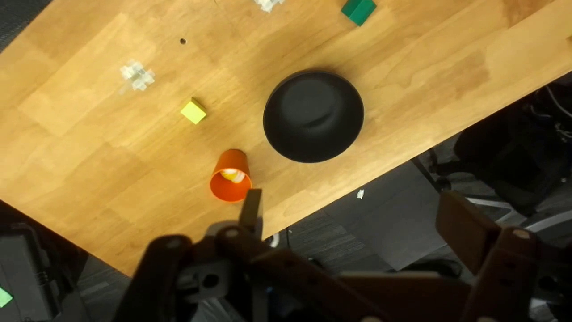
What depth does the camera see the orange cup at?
0.626 m
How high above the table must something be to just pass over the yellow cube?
0.028 m
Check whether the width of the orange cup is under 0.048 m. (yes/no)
no
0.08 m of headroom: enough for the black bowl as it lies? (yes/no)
yes
